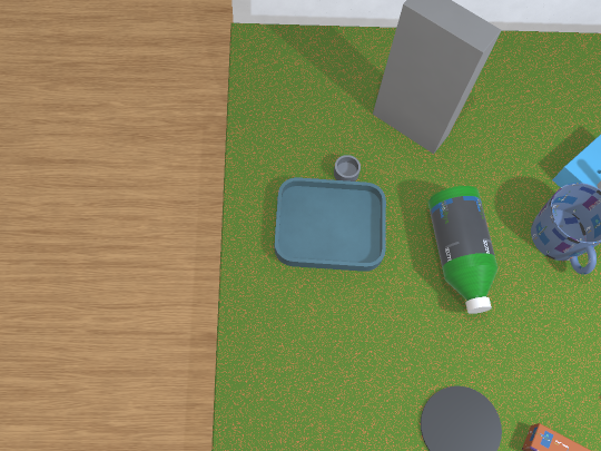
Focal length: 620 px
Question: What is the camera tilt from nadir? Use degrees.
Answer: 24

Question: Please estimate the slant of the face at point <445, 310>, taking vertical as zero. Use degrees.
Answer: 90

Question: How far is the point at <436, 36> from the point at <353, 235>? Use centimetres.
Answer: 28

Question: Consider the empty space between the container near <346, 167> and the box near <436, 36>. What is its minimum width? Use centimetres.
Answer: 9

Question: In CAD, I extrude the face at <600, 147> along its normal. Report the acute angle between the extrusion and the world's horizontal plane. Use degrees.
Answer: 90

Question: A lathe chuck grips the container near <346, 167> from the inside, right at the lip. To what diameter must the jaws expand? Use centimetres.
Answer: 3

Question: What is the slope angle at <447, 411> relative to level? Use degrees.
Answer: 0

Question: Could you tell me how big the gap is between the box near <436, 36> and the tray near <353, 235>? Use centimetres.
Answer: 11

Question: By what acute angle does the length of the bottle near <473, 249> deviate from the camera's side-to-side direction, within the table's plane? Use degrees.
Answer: 83

